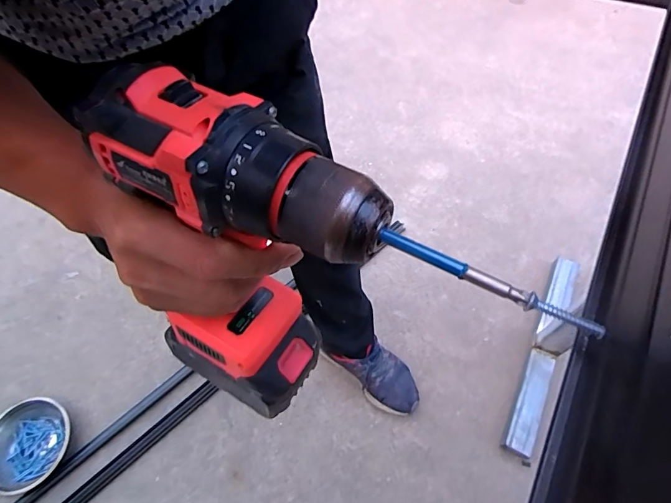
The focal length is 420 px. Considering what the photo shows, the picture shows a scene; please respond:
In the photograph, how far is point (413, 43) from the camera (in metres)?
1.599

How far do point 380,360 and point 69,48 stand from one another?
762mm

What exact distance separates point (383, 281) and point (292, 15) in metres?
0.743

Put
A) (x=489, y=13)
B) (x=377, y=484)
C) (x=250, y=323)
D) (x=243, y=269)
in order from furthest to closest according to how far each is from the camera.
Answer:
(x=489, y=13) → (x=377, y=484) → (x=250, y=323) → (x=243, y=269)

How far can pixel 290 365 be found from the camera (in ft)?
1.039

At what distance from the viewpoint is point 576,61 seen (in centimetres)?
144.0

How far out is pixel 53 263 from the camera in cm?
118.1

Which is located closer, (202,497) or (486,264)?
(202,497)

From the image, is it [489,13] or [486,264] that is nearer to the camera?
[486,264]

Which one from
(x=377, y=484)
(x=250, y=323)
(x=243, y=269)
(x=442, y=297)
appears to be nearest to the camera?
(x=243, y=269)

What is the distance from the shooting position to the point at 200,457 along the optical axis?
0.903 metres

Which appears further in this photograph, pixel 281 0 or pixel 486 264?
pixel 486 264

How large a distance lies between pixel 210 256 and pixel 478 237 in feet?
3.480

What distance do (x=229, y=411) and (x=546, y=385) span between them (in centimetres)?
71.2

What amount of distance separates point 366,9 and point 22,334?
1654 mm

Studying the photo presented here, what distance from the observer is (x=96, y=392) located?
0.970 metres

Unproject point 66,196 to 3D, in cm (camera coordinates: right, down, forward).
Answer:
(-18.0, -3.7, 27.8)

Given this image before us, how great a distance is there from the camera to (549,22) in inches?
62.80

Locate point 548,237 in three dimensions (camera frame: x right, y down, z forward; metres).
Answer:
(0.576, -0.038, 1.126)

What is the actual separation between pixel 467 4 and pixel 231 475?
1847 mm

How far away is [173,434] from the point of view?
92.6 cm

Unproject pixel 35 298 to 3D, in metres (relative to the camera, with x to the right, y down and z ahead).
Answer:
(-0.821, 0.129, 1.138)

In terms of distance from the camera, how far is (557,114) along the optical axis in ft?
4.355
